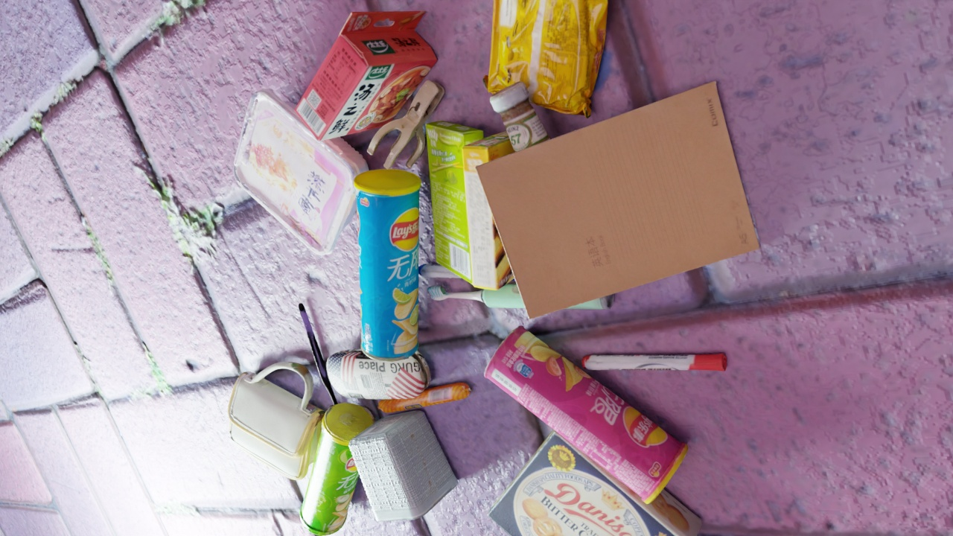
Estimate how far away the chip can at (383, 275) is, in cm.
76.8
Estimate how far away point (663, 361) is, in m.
0.670
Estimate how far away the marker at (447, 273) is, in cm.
75.8
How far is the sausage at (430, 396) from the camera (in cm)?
86.5
